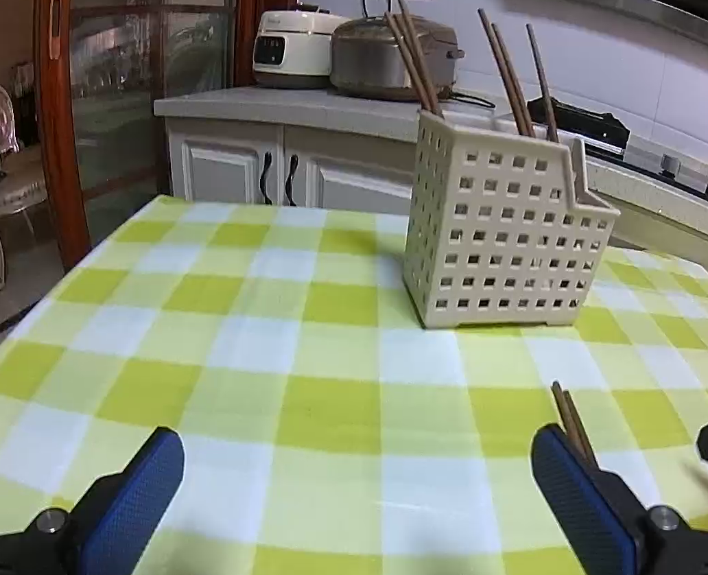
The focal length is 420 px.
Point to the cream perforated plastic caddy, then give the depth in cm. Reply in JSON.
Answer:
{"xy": [504, 244], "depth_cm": 27.7}

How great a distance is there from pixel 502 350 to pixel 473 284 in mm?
54

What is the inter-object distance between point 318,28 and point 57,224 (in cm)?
84.3

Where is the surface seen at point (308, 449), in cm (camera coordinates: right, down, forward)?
(-2.4, 8.5, 21.1)

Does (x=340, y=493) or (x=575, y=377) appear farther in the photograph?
(x=575, y=377)

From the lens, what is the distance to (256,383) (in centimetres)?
25.0

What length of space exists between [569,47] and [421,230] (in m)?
1.006

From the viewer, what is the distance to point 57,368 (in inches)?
9.38

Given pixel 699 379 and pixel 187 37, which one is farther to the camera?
pixel 187 37

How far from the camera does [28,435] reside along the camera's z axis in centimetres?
18.7

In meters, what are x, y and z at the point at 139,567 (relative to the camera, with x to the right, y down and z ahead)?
(-0.096, 0.122, 0.139)

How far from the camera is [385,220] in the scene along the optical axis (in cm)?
49.1

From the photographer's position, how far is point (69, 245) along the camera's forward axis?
0.930 metres

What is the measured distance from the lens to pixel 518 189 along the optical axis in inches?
10.07

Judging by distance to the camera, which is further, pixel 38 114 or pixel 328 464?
pixel 38 114

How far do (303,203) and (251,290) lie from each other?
538mm

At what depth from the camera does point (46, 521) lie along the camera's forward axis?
2.34 inches

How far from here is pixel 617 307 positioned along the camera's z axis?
36.4 centimetres
